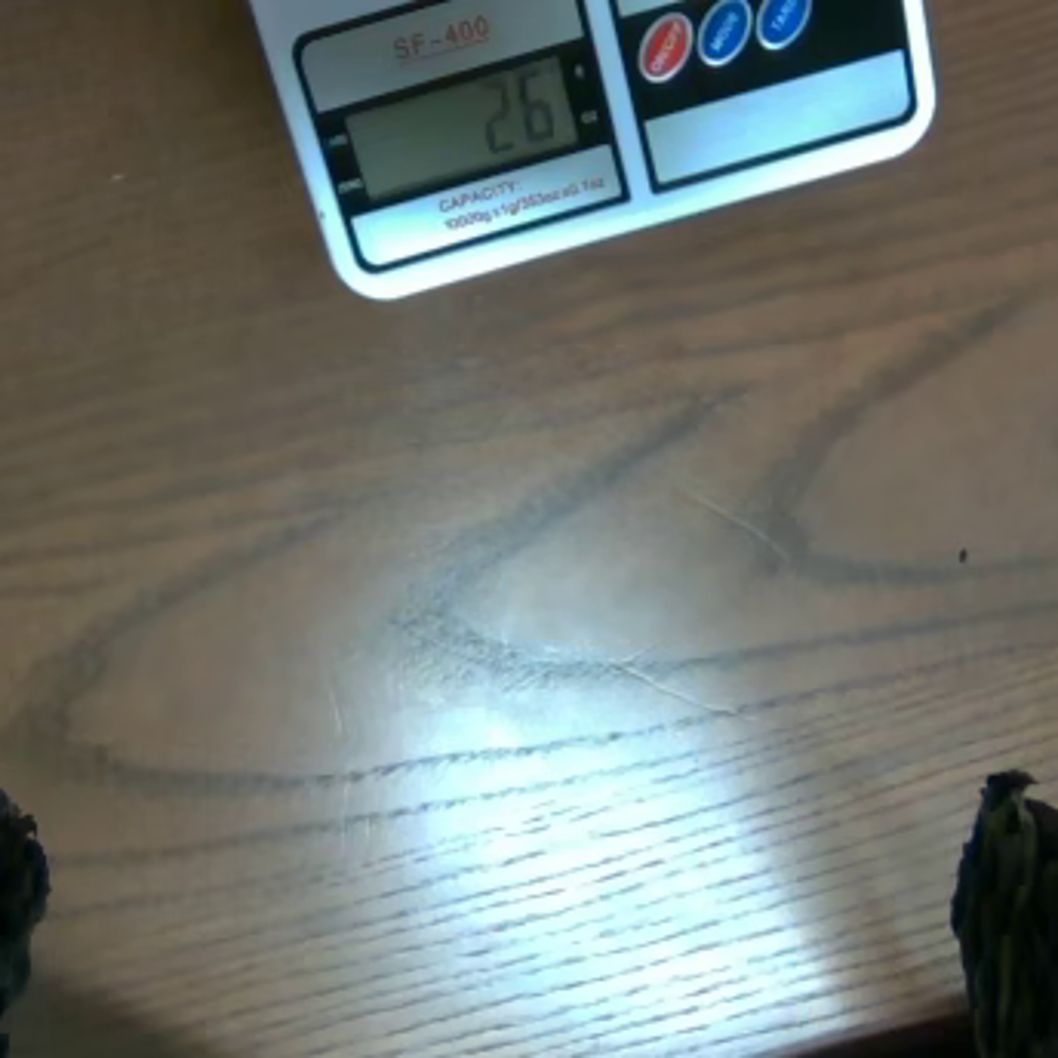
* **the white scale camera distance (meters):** 0.234
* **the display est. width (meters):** 0.020
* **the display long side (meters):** 0.051
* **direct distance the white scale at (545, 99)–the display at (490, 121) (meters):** 0.014
